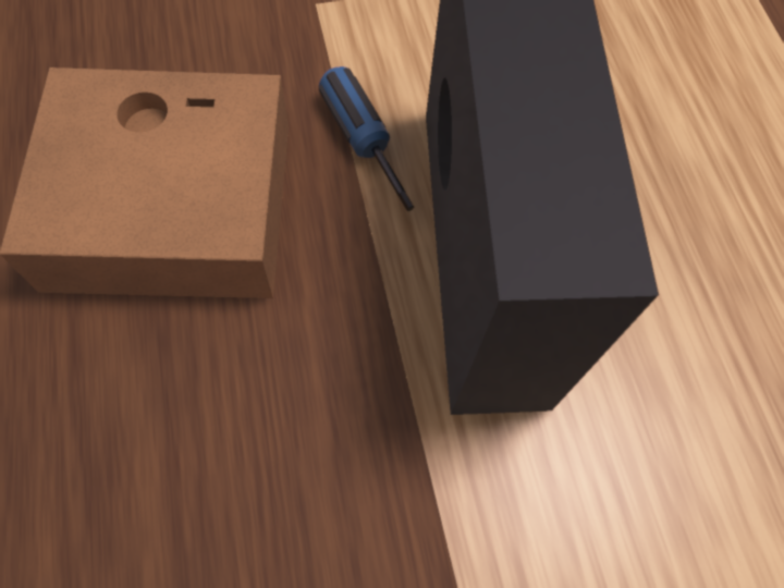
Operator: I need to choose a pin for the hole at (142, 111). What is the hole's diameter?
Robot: 24 millimetres
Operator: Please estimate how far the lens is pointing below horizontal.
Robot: 66 degrees
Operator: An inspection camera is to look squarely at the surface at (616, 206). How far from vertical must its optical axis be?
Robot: 0 degrees
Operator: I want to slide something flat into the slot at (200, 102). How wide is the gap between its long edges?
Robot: 5 millimetres
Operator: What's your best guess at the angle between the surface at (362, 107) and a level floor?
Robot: 8 degrees
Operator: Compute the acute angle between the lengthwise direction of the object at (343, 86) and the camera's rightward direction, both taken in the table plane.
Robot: 63 degrees
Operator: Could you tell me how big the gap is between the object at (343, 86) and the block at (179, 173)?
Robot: 22 millimetres
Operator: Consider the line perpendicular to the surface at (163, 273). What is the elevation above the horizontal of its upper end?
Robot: 0 degrees
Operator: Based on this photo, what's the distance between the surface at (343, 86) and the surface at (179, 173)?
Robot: 104 millimetres
